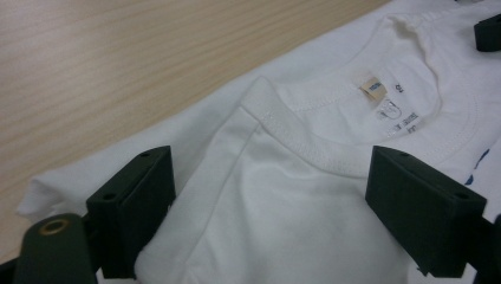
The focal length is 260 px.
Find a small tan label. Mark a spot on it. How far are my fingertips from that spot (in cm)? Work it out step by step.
Where the fingertips would meet: pixel (272, 159), depth ≈ 11.4 cm
Small tan label: pixel (372, 88), depth ≈ 14.9 cm
Ahead = object depth - fingertip depth = 14.9 - 11.4 = 3.5 cm
Right of the fingertips ≈ 6.2 cm
Down from the fingertips ≈ -3.9 cm
Distance = sqrt(ahead^2 + right^2 + down^2) = sqrt(3.5^2 + 6.2^2 + (-3.9)^2) = 8.1 cm
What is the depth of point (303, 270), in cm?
8.5
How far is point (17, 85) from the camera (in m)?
0.127
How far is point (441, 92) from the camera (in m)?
0.154
